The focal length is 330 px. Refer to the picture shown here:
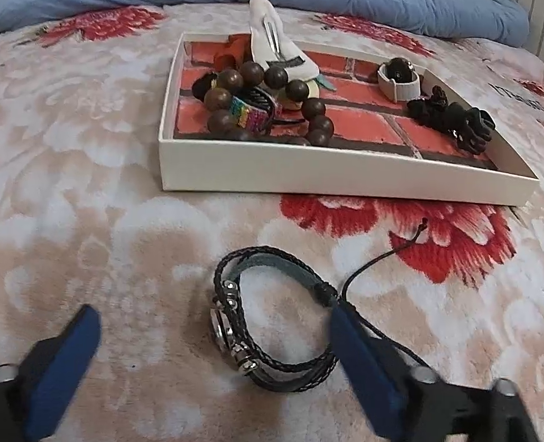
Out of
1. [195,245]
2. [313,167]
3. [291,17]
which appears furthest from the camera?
[291,17]

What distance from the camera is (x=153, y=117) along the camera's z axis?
23.8cm

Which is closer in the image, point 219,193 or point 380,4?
point 219,193

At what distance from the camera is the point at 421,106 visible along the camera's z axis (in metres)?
0.313

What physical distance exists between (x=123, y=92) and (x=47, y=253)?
185mm

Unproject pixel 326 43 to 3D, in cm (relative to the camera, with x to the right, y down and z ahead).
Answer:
(9.7, -27.5, 45.7)

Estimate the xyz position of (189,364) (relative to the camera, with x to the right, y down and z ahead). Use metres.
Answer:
(-0.032, 0.058, 0.121)

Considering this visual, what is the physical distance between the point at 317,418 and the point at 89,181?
18.0 centimetres

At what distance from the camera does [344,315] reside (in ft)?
0.341

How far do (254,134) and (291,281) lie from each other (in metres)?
0.112

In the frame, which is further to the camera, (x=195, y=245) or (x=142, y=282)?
(x=195, y=245)

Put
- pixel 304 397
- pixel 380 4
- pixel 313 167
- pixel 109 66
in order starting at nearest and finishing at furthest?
1. pixel 304 397
2. pixel 313 167
3. pixel 109 66
4. pixel 380 4

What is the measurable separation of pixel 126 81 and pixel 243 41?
0.402 ft

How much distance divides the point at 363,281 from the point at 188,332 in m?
0.092

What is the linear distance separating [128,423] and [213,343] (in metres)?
0.049

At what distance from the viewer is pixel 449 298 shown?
0.165m

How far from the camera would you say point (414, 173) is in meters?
0.197

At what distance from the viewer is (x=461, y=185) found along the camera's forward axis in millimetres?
212

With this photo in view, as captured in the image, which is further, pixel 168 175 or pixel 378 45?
pixel 378 45

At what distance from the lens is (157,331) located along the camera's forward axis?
0.127m

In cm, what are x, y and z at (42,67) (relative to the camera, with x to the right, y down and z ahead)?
(-28.0, -19.9, 30.4)

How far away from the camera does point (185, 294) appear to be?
14.2cm

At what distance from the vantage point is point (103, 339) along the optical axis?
0.118 m
